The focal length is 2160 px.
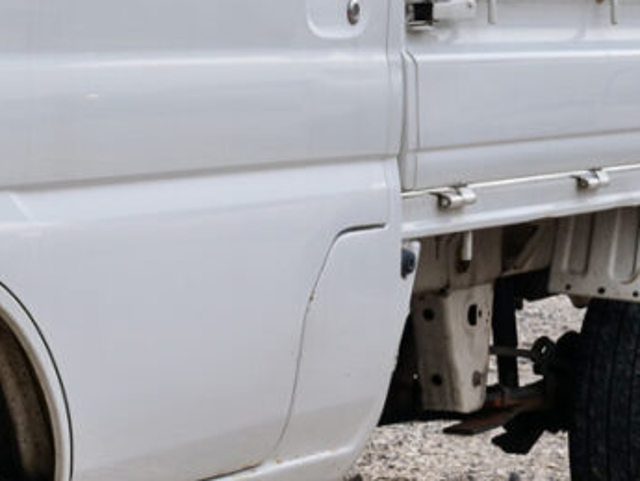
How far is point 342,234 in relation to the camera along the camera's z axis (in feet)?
12.3

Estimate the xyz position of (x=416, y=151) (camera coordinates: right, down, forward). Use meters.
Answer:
(0.18, -0.16, 4.01)

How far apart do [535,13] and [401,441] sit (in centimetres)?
289

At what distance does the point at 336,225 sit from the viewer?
373cm

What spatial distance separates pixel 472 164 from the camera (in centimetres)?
425

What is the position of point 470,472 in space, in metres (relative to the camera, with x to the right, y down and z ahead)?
(0.46, 0.71, 6.72)

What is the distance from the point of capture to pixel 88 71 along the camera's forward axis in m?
3.14

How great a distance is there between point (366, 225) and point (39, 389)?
868 millimetres

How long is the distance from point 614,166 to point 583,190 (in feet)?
0.54

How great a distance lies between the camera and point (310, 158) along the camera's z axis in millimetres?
3661

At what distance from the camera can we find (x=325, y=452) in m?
3.90

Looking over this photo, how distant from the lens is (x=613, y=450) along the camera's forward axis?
16.6 ft

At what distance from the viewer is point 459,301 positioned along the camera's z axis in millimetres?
4760

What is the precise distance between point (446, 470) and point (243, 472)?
3.14m

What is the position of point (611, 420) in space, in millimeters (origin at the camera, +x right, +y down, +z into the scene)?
(678, 419, 5091)

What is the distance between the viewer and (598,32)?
4.78 meters

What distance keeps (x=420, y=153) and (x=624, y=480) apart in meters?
1.36

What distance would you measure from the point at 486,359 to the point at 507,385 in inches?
15.0
